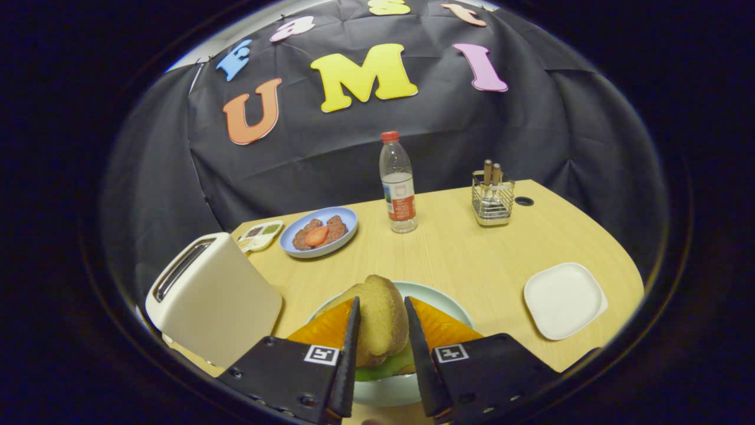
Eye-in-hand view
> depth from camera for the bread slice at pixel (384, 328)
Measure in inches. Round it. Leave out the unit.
4
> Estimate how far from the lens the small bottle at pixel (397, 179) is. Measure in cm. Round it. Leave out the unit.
35
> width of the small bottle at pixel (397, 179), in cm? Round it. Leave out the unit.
6
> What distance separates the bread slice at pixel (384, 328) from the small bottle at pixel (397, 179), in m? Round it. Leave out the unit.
0.30
